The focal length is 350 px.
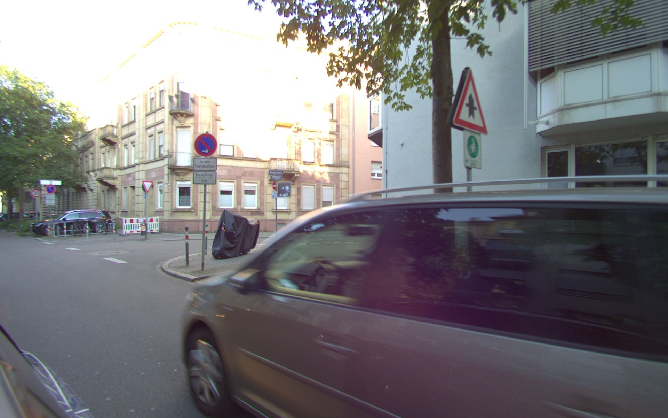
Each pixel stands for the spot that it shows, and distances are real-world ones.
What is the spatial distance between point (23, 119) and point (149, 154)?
1346cm

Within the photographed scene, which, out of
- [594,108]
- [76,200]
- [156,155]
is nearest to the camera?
[594,108]

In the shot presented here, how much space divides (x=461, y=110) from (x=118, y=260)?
10873 millimetres

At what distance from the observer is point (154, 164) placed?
2528cm

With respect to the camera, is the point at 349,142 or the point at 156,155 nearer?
the point at 156,155

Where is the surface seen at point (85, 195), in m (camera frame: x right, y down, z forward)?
(-26.70, -1.27, 38.08)

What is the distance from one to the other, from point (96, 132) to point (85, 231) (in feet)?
56.0

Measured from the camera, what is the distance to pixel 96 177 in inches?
1360

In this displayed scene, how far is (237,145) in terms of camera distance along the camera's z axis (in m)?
24.5

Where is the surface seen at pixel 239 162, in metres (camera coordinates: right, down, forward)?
(-6.33, -3.10, 24.59)

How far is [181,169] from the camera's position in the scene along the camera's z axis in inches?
893

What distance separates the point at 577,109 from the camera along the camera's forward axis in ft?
24.4

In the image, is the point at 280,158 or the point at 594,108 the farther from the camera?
the point at 280,158

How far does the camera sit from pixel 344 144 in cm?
2811

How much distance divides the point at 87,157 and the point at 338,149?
27.8 m

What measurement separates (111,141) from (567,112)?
3305 centimetres

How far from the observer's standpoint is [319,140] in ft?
89.6

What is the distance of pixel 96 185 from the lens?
34464 mm

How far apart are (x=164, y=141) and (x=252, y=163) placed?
6.06m

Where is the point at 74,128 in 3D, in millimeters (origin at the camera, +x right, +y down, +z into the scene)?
(-24683, -7519, 33688)

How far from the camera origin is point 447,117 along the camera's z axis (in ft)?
15.2

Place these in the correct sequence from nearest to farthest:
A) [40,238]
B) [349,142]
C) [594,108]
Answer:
[594,108] → [40,238] → [349,142]

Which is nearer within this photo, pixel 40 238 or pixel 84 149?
pixel 40 238
